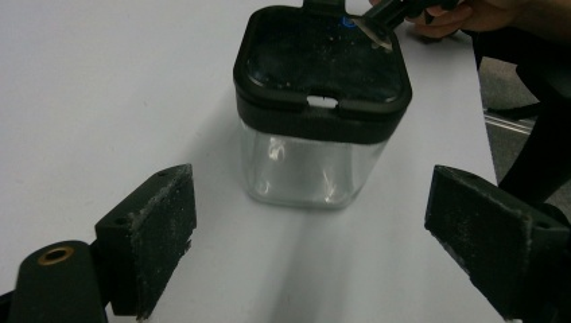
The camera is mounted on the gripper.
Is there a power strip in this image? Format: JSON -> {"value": false}
How do the spot at pixel <195, 170> and the spot at pixel <178, 115> compare, which is closer to the camera? Format: JSON -> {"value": "spot at pixel <195, 170>"}
Can you see a jar? Format: JSON -> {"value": true}
